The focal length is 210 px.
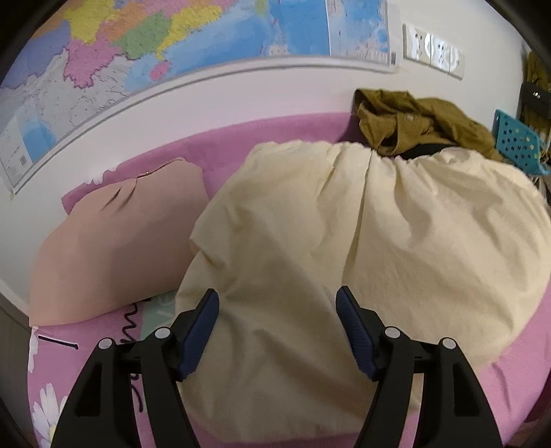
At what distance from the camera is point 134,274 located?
0.150m

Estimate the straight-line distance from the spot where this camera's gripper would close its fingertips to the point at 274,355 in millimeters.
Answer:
43

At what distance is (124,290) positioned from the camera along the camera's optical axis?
148 mm

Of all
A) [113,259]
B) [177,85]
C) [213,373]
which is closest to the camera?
[213,373]

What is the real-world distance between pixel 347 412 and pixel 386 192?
173 millimetres

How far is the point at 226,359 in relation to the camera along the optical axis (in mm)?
99

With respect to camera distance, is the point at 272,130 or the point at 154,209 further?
the point at 272,130

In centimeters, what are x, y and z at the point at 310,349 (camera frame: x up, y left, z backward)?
(-5.8, -1.8, -9.6)

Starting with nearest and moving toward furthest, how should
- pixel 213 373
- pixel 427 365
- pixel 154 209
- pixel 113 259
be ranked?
pixel 427 365, pixel 213 373, pixel 113 259, pixel 154 209

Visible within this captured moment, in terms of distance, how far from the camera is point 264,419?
76 mm

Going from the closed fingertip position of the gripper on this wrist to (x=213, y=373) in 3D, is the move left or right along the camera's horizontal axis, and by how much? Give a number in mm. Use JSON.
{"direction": "left", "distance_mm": 33}

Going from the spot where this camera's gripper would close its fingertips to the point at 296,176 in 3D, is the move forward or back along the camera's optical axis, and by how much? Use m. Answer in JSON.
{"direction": "forward", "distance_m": 0.046}

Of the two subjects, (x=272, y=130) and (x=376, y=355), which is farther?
(x=272, y=130)

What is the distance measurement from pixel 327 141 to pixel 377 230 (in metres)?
0.270

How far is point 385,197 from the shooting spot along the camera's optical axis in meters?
0.166

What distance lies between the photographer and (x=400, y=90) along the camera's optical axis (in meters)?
0.312

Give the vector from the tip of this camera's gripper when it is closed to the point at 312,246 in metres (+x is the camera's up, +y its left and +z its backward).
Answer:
(0.028, -0.025, -0.009)

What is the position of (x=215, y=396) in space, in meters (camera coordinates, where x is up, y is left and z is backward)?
(-0.084, 0.031, -0.085)

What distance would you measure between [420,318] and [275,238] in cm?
10.9

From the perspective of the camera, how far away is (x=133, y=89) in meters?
0.223

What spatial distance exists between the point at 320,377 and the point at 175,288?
0.138 meters

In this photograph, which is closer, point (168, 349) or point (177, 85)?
point (168, 349)

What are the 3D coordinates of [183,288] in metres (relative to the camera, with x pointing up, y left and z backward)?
(-0.034, 0.058, -0.124)

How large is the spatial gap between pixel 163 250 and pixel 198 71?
281 mm

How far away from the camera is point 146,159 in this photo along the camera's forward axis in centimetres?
29.8

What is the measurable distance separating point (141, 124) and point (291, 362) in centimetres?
37.9

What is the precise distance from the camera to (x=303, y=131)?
334mm
